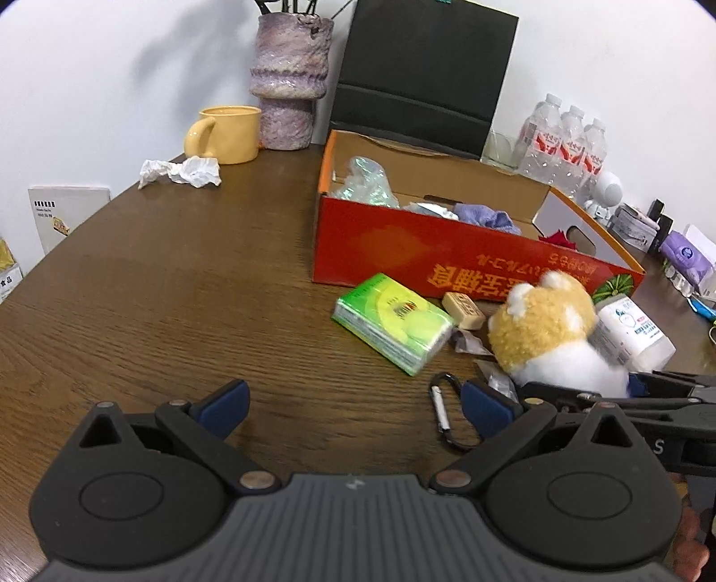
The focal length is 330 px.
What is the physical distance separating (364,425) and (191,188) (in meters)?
0.347

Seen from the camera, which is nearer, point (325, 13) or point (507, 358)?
point (507, 358)

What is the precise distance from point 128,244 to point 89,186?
2.334 feet

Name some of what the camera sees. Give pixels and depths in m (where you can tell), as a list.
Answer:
- small tan block (463, 308): 0.241 m
- yellow ceramic mug (225, 134): 0.402 m
- clear iridescent wrapper (365, 181)
- open red-and-orange cardboard box (447, 250): 0.231 m
- mottled purple vase (288, 80): 0.431 m
- lilac cloth (485, 215)

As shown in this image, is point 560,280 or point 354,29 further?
point 354,29

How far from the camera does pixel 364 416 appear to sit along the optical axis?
17.3 cm

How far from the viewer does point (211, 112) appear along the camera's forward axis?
429 mm

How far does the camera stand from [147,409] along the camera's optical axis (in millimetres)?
147

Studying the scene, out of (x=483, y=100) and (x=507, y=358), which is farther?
(x=483, y=100)

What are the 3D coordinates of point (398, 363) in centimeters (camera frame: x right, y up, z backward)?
(2.6, -3.8, -20.0)

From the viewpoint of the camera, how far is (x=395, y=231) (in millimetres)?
221

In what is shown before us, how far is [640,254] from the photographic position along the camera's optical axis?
22.50 inches

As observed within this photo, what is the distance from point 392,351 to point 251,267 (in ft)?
0.435

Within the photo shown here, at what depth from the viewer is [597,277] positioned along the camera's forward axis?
0.249 metres

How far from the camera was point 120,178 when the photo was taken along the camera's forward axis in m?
0.653

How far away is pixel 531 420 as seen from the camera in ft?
0.266

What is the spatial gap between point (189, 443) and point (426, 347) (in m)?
0.149

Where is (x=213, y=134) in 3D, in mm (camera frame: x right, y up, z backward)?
(-201, 234, -399)
